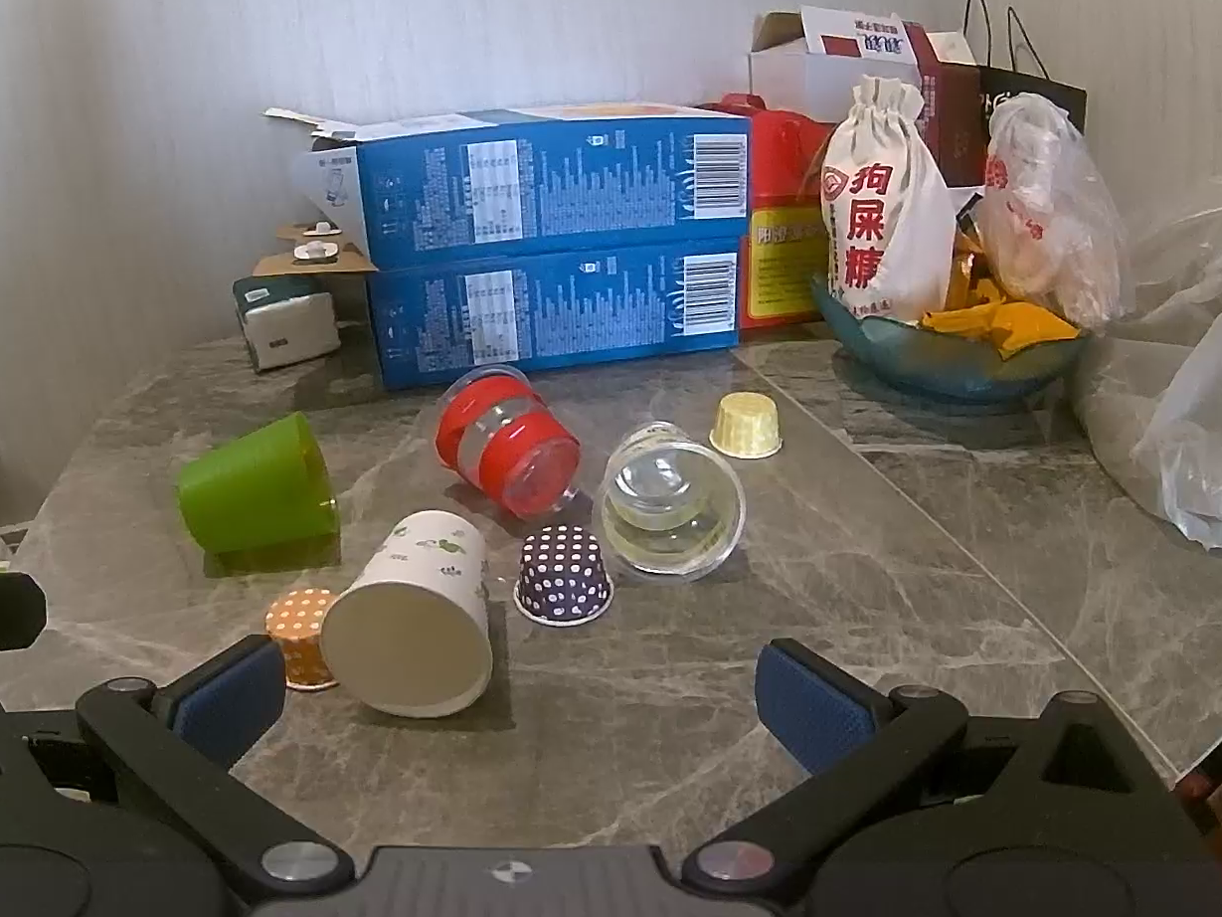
- the white pouch or the green plastic cup nearer to camera
- the green plastic cup
- is the green plastic cup over 0.2 m wide
- nope
